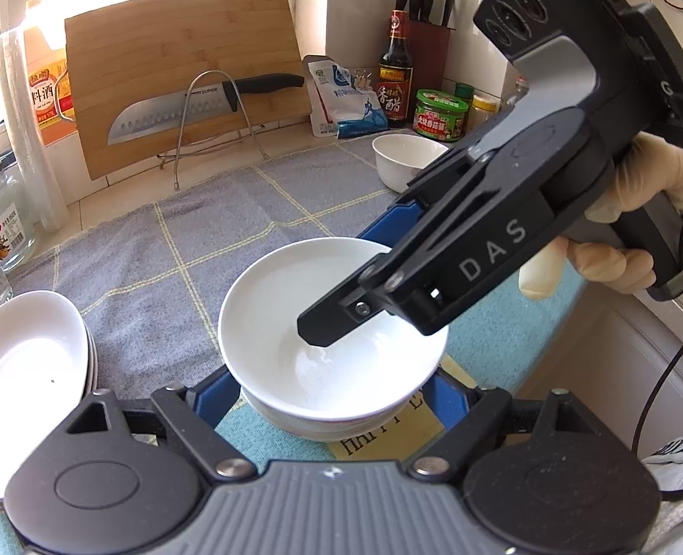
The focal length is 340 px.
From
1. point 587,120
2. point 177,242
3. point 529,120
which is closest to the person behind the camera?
point 587,120

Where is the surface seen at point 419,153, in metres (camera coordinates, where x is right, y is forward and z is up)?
(0.110, 0.446, 0.176)

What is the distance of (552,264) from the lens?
12.8 cm

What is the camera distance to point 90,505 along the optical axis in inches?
1.38

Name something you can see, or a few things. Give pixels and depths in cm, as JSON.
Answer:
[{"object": "teal mat", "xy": [494, 347], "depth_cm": 25.9}]

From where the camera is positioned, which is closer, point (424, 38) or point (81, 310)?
point (81, 310)

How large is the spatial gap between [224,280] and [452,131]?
513 millimetres

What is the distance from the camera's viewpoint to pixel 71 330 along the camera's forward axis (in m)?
0.197

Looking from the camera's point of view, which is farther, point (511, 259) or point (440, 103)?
point (440, 103)

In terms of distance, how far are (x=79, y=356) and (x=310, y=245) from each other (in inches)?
7.46

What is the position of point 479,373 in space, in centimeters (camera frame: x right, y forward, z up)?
(10.9, 24.1, -7.4)

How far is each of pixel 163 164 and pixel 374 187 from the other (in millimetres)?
338

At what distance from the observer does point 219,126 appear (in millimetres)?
421

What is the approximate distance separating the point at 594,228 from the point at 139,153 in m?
0.472

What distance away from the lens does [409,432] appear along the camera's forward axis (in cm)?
20.6

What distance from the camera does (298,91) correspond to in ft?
1.562

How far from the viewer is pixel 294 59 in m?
0.458

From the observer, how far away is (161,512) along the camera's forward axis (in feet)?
0.130
